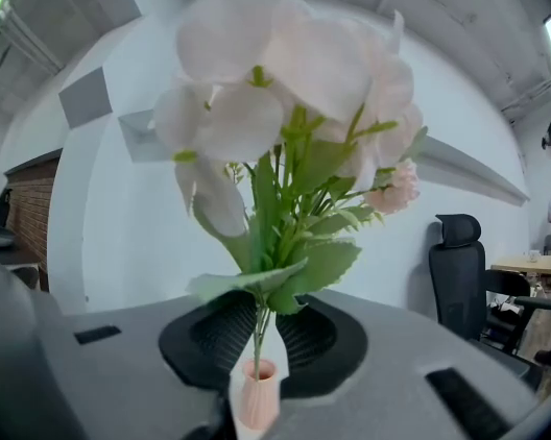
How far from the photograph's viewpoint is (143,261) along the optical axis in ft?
1.737

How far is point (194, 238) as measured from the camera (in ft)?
1.816

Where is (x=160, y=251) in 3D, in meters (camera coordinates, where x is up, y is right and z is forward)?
(-0.137, -0.459, 0.539)

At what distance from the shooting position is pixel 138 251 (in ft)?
1.737

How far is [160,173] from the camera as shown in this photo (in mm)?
555

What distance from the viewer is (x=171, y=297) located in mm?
531

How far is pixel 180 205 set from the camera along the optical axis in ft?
1.823

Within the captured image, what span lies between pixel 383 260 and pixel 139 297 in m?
1.063

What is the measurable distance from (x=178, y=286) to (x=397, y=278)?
3.036 feet

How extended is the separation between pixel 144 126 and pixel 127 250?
0.565 m

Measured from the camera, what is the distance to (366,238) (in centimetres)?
60.5

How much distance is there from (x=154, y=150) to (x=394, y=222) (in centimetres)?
113.5

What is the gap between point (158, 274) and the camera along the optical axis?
532 millimetres

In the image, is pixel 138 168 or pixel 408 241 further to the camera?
pixel 408 241

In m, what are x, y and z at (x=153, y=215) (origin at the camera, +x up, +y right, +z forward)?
(0.010, -0.499, 0.544)

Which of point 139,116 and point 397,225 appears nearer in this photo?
point 139,116

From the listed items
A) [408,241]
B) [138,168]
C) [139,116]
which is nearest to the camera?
[139,116]

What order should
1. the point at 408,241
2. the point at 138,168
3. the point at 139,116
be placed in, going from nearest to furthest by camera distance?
the point at 139,116 → the point at 138,168 → the point at 408,241

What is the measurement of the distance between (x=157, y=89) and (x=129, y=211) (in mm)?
540

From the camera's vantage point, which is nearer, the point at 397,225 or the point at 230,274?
the point at 230,274

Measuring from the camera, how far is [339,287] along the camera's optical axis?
1.916ft

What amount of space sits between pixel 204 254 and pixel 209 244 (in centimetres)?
4.5

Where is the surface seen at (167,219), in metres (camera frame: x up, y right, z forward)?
(-0.005, -0.430, 0.549)
